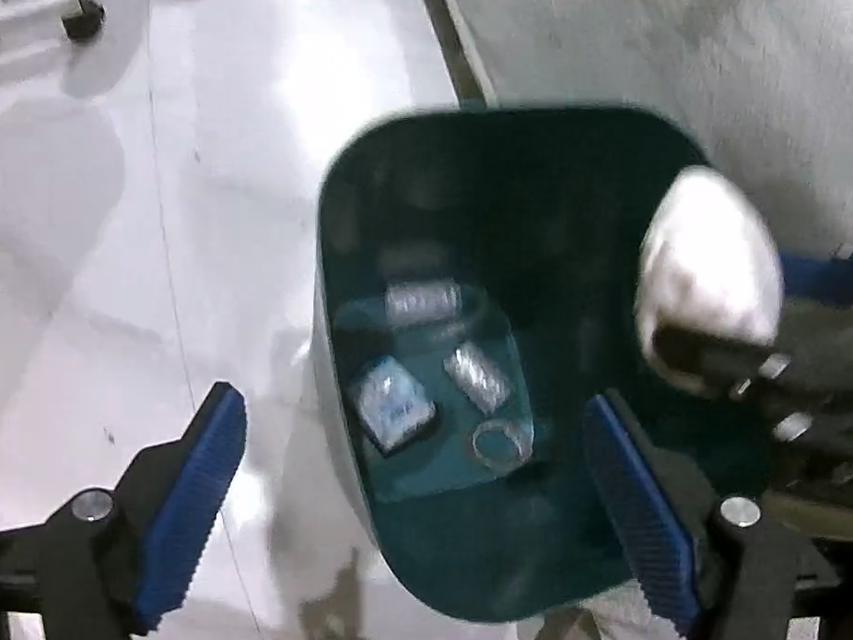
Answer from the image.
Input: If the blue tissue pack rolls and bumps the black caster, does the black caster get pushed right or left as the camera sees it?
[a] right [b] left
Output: [b]
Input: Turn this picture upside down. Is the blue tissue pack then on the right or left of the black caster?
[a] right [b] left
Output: [b]
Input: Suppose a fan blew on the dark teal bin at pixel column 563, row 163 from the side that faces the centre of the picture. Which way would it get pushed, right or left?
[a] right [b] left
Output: [a]
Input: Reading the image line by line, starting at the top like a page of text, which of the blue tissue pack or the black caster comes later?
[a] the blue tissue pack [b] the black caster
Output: [a]
